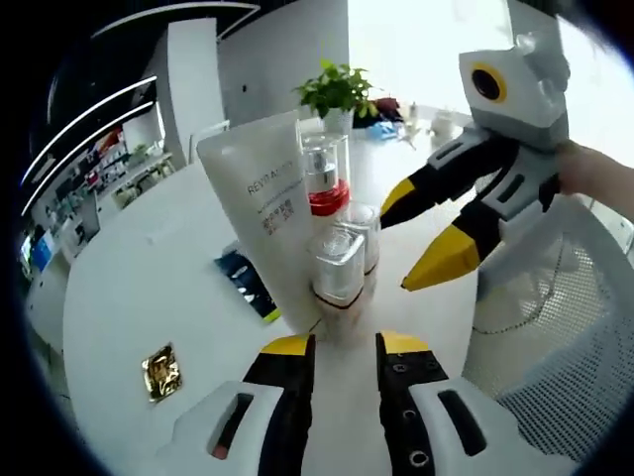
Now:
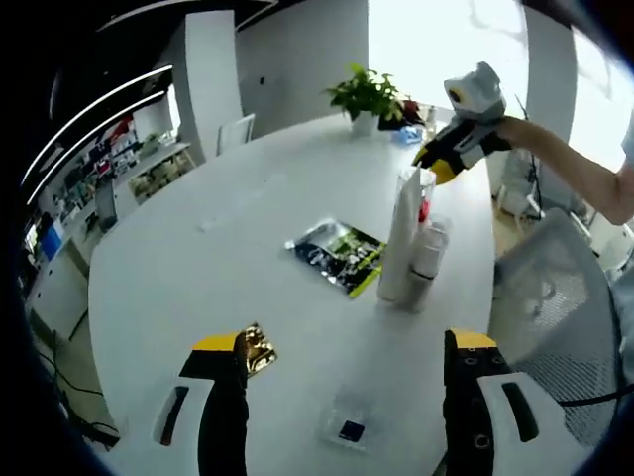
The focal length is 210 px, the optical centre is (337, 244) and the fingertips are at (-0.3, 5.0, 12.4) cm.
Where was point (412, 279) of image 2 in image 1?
[318, 304]
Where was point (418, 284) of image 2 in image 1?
[327, 310]
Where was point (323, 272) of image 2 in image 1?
[241, 289]
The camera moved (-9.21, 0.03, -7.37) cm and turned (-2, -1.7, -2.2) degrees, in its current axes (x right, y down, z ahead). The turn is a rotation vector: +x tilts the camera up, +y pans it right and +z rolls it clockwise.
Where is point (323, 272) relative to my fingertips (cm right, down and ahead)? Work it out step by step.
In image 1: (241, 289)
Lens distortion: too large to triangulate
Depth by eye ≈ 31.8 cm
Right of the camera = (x − centre x) × depth / focal length = (323 − 337) × 31.8 / 210 = -2.1 cm
Down from the camera = (y − centre y) × depth / focal length = (272 − 244) × 31.8 / 210 = 4.2 cm
From the fingertips = (right, down, depth) − fingertips = (-2.1, 4.2, 31.8) − (-0.3, 5.0, 12.4) = (-1.8, -0.8, 19.4) cm
Between the fingers? no
